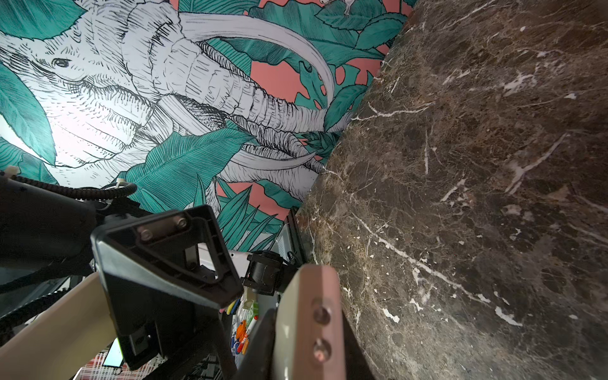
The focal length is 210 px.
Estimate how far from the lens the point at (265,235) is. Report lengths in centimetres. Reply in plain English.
The estimated depth of the point at (265,235) from the camera is 85.7 centimeters.
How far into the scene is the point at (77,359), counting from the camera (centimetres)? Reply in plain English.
Measured from the camera, the point at (77,359) is 12.9 centimeters away.
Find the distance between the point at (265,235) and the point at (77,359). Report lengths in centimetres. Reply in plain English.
Taking depth into account, the point at (265,235) and the point at (77,359) are 73.0 centimeters apart.
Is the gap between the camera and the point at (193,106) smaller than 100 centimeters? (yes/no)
Yes.
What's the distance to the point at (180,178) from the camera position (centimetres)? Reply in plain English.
Along the camera's viewing axis, the point at (180,178) is 69.8 centimeters out.
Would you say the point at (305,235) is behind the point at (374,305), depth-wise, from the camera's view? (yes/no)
Yes.
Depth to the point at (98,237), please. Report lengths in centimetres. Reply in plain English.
The distance between the camera and the point at (98,237) comes out to 11.7 centimeters.
